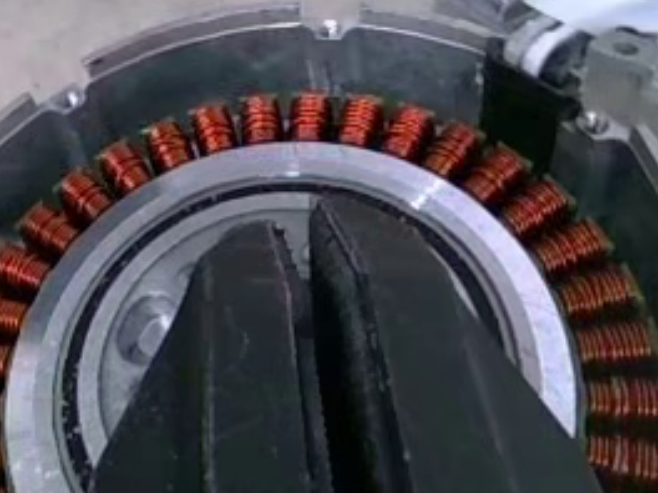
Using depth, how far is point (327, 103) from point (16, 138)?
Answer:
Looks like 4.0 centimeters.
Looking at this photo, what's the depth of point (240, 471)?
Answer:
Roughly 6.1 centimeters.
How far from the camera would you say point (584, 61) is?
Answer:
Close to 12.7 centimeters.
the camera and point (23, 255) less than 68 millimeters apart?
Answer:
no
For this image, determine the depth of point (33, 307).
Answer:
Somewhere near 10.6 centimeters.
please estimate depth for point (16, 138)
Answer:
The depth is 12.2 centimeters.
